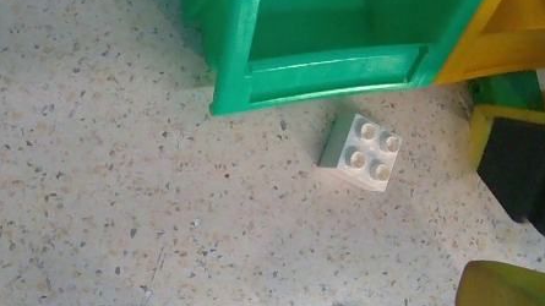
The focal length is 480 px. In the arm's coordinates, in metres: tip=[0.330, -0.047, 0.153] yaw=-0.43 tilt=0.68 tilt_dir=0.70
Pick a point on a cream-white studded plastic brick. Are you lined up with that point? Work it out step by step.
Cream-white studded plastic brick: pixel (361, 148)
Where the gripper would land if lowered vertically: (125, 219)
Error right in the picture ≈ 0.118 m
Error up in the picture ≈ 0.034 m
Picture right, in the arm's axes = (cos(yaw), sin(yaw)) = (cos(-0.43), sin(-0.43)) = (0.909, -0.417)
Picture up, in the arm's axes = (-sin(yaw), cos(yaw)) = (0.417, 0.909)
Move = error right * picture right + error up * picture up = 0.118 * (0.909, -0.417) + 0.034 * (0.417, 0.909) = (0.121, -0.018) m
Target = tip + move = (0.330, -0.047) + (0.121, -0.018) = (0.451, -0.065) m
Length of the move = sqrt(0.121^2 + (-0.018)^2) = 0.122 m
Lined up (within 0.02 m)? 0.122 >= 0.02, so no
